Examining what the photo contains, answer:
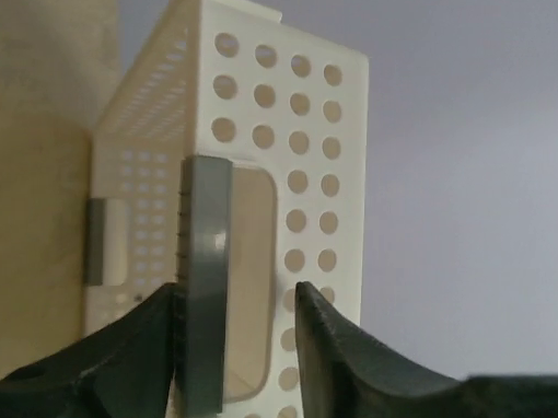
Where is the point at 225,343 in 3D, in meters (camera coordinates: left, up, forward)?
(0.015, -0.039, 0.121)

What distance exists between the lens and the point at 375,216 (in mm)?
565

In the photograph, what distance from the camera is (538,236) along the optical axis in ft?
1.913

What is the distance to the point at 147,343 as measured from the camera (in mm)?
99

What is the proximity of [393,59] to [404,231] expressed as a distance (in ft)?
0.715

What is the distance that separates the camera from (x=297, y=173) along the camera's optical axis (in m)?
0.142

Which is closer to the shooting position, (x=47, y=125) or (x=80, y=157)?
(x=47, y=125)

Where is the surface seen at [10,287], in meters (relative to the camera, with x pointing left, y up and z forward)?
(0.165, -0.048, 0.252)

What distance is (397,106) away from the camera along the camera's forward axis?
531 mm

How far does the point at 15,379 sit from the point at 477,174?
58.0 centimetres

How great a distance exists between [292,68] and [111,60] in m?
0.345

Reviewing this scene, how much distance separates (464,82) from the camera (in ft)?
1.737

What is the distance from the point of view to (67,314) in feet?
1.099

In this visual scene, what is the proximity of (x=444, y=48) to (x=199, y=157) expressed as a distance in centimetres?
48.8

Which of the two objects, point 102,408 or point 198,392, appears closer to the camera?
point 102,408

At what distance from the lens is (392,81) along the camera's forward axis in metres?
0.524

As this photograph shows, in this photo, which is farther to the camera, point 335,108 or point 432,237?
point 432,237

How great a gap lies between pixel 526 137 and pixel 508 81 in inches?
2.95

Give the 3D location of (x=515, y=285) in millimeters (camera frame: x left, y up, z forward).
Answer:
(-331, -107, 602)

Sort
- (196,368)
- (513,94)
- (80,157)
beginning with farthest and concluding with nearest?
(513,94)
(80,157)
(196,368)

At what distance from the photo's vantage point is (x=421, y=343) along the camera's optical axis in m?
0.618

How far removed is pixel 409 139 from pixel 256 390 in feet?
1.535

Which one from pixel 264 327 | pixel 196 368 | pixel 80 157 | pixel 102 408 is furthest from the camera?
pixel 80 157
